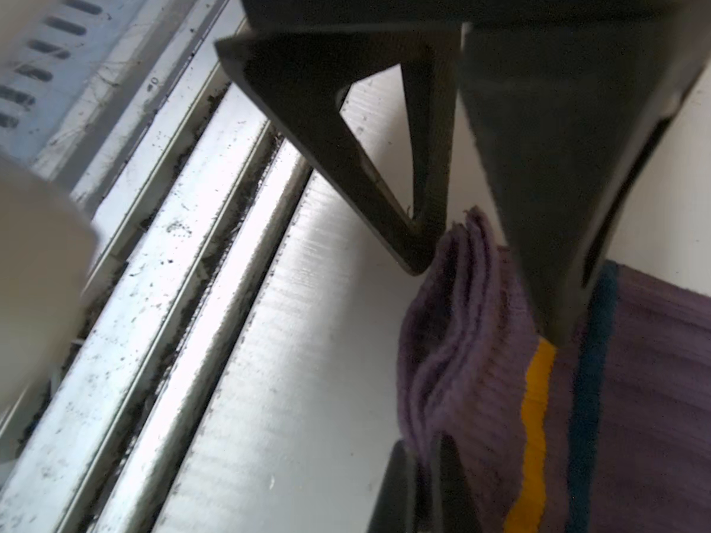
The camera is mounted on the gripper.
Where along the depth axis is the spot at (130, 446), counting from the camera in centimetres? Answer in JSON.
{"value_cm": 14.2}

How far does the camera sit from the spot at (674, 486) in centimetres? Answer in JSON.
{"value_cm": 11.1}

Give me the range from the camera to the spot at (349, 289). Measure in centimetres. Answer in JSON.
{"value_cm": 14.9}

